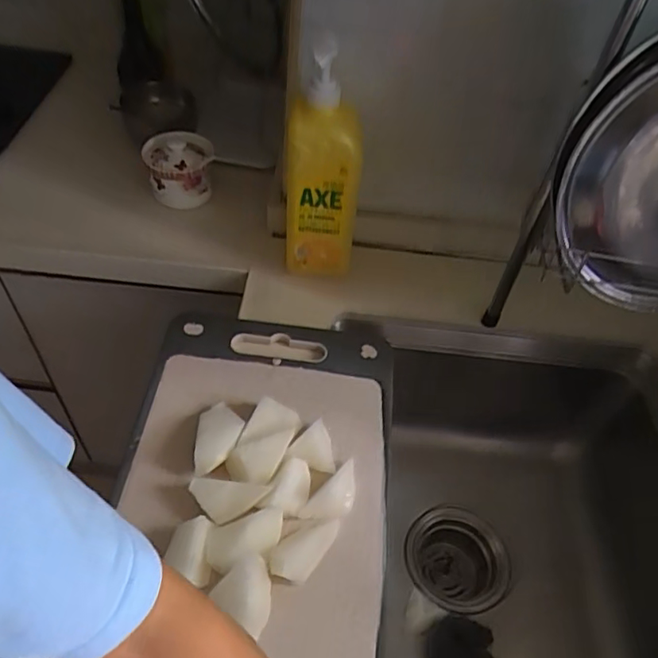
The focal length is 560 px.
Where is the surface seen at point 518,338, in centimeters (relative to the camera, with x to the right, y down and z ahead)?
(24.4, 1.2, 72.8)

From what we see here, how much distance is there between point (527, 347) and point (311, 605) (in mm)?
433

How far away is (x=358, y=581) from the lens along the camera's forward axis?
1.594 ft

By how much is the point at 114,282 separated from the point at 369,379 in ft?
1.354

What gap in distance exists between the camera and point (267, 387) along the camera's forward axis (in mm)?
616

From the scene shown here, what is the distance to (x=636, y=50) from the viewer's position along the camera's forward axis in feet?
1.516

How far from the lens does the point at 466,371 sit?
753 mm

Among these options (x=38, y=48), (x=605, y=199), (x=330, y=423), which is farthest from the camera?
(x=38, y=48)

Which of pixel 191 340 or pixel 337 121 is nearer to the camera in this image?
pixel 337 121

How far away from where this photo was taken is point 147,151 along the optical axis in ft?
2.541

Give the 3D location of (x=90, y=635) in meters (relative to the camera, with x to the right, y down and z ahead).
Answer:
(-0.114, 0.146, 0.259)

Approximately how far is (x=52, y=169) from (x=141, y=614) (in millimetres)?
760

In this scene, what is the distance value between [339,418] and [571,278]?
0.272 meters

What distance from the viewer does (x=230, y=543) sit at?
1.544 ft

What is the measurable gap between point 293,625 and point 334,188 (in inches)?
17.44

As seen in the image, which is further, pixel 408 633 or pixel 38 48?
pixel 38 48

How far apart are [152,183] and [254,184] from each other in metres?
0.146

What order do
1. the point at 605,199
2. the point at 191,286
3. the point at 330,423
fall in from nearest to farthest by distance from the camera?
1. the point at 605,199
2. the point at 330,423
3. the point at 191,286

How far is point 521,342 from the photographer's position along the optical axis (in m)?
0.732

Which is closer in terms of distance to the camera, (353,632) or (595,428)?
(353,632)

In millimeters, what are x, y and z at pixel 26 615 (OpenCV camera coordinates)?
(-129, 122, 231)

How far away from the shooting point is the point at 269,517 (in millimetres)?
480

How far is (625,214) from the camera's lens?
55.2 cm
